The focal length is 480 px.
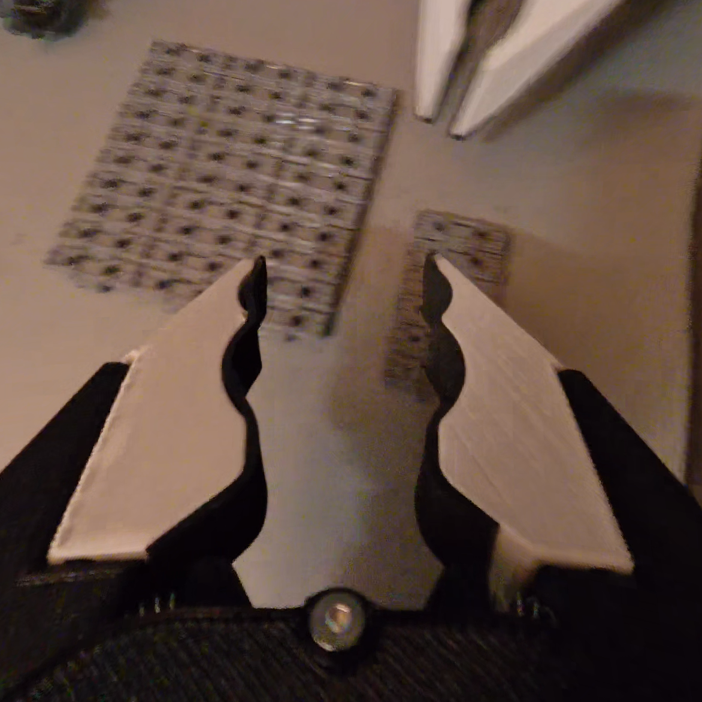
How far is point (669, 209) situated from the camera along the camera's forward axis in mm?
198

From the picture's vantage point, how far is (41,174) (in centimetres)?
20.4

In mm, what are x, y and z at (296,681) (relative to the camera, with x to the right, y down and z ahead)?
(-5, 32, 50)

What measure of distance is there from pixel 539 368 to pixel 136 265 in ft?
0.513

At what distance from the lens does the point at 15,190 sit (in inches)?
7.97

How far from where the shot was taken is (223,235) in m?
0.190

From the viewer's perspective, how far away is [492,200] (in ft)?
0.654

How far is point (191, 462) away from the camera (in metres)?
0.076

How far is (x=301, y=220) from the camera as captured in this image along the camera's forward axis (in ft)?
0.630

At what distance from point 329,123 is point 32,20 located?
14.3 cm

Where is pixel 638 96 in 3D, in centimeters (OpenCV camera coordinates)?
(12.9, -11.5, 21.0)

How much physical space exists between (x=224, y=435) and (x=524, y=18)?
0.150 metres

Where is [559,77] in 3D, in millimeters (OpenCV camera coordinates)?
(95, -126, 213)

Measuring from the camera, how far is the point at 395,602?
166mm

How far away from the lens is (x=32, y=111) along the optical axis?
212 millimetres
